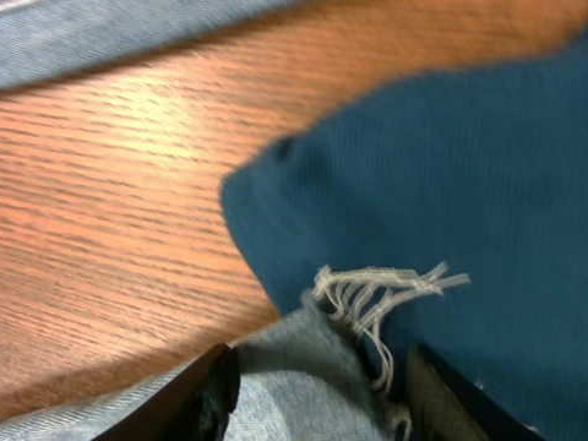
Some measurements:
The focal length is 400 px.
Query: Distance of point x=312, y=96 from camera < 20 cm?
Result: yes
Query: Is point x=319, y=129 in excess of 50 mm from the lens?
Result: yes
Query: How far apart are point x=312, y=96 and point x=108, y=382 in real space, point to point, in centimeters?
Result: Straight line: 11 cm.
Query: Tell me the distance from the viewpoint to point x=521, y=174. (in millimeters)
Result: 83 mm, roughly.
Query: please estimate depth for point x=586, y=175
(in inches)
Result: Depth: 3 in.
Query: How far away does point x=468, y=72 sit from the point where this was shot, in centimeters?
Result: 8 cm.
